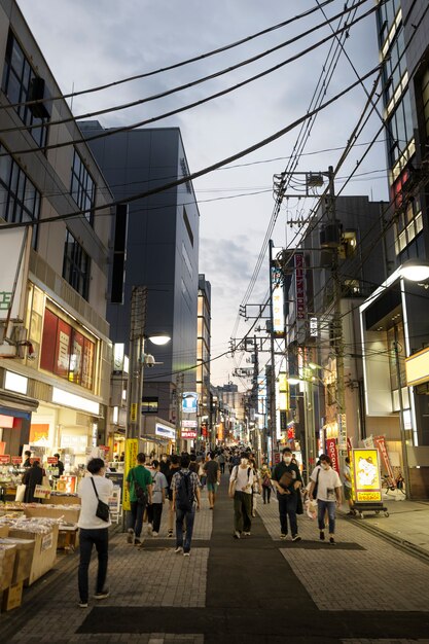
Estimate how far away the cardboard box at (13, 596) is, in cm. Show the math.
Edges: (13, 584), (11, 610)
Actual span ≈ 32.0 cm
Span in the image = √((13 − 11)² + (610 − 584)²) = 26 px
Focal length ≈ 520 px
Depth = focal length × actual span / span in the image = 520 × 32.0 / 26 = 640.0 cm
